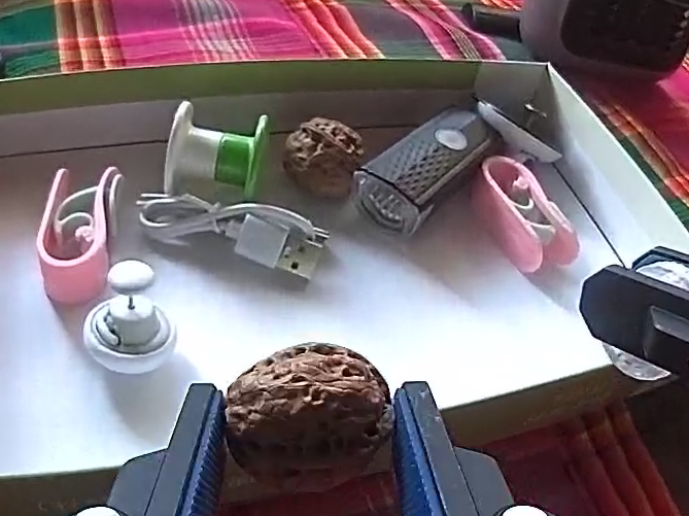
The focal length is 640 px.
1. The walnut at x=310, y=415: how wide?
~3.0 centimetres
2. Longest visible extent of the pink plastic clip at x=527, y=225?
~4.8 centimetres
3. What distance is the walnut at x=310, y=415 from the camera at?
~10.6 centimetres
